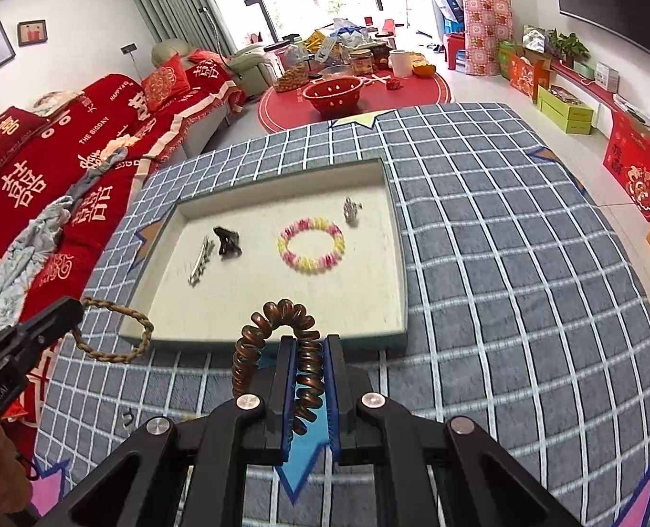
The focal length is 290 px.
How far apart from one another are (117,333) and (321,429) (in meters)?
0.232

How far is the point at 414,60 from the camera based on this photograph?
88.2 cm

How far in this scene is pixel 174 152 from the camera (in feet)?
4.173

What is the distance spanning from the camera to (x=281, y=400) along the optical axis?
0.245 feet

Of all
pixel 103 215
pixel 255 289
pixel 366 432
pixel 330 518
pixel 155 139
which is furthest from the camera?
pixel 155 139

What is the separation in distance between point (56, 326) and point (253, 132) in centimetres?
205.4

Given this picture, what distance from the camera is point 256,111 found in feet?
7.209

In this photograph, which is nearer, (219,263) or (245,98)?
(219,263)

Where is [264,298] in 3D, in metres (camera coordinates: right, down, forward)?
(-0.057, 0.033, 0.272)

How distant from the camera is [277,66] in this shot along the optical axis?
3.787 ft

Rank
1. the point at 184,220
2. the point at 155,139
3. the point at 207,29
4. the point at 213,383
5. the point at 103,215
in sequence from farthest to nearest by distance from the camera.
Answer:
the point at 207,29, the point at 155,139, the point at 103,215, the point at 184,220, the point at 213,383

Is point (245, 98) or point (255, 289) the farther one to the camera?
point (245, 98)

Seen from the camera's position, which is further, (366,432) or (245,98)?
(245,98)

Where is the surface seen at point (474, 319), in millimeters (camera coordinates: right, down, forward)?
(120, 44, 211)

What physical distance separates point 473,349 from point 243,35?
4377mm

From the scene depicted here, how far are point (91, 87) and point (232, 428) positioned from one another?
2.412 m

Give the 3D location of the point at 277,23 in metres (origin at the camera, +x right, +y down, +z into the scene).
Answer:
(-0.653, -3.679, 3.312)

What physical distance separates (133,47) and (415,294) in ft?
11.196

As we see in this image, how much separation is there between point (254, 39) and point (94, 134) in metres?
3.213

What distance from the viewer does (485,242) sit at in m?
0.252

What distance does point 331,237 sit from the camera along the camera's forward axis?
0.298 m

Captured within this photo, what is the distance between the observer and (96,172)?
1.039 meters

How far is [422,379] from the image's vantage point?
0.195 metres
